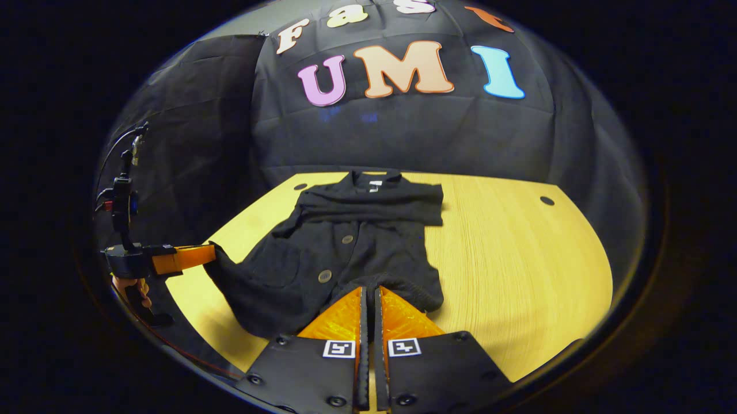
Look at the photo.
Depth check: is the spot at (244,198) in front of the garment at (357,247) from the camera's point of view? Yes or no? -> no
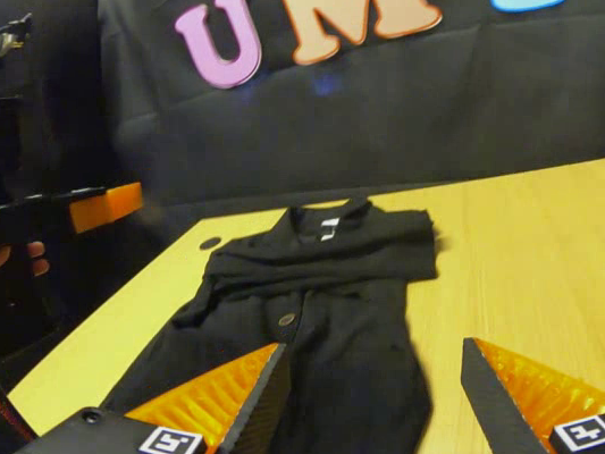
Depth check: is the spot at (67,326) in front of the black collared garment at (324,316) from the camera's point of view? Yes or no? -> no
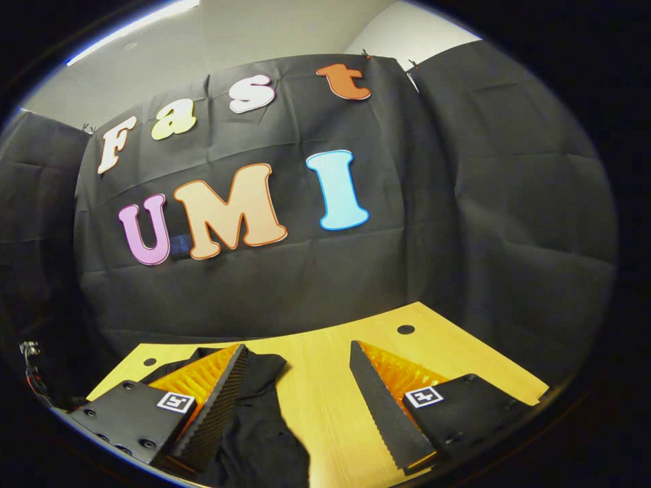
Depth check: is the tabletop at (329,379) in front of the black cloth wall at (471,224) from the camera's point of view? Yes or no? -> yes
